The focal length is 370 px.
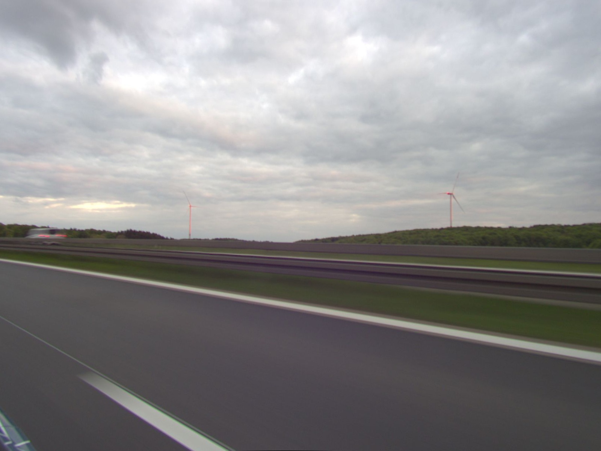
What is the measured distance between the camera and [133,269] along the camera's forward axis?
13.3 meters

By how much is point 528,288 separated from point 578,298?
1.89 feet

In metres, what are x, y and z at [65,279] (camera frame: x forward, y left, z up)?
(11.53, 7.35, -1.64)

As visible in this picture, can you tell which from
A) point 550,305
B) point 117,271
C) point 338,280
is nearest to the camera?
point 550,305

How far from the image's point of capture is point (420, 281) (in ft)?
21.6

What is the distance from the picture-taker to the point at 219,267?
992 centimetres

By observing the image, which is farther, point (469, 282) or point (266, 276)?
point (266, 276)

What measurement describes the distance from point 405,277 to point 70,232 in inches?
1551

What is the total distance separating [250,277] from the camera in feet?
32.9

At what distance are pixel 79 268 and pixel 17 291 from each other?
5.49m

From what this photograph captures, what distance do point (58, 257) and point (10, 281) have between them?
7.60 meters

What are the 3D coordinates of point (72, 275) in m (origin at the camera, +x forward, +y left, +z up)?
(12.57, 7.78, -1.66)

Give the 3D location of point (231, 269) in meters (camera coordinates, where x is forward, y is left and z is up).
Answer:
(9.66, 1.80, -1.09)

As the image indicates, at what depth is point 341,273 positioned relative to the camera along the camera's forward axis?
25.0 ft

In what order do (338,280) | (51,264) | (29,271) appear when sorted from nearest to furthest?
(338,280) → (29,271) → (51,264)

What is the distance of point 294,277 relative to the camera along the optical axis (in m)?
9.01

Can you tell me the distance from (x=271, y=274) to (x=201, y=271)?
113 inches

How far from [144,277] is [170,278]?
102 centimetres

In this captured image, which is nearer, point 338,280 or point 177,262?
point 338,280

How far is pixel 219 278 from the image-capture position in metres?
10.5

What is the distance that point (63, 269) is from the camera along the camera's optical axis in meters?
14.7

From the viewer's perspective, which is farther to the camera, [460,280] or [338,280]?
[338,280]

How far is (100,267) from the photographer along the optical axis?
1430 centimetres
